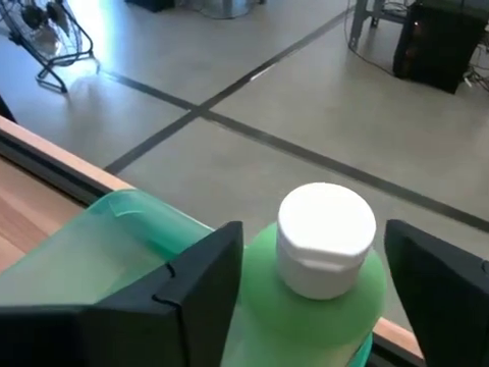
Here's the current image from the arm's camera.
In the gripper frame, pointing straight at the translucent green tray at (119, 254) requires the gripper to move down.
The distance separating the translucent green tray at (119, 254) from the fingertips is 19.3 cm.
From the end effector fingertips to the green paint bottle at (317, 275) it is 2.1 cm.
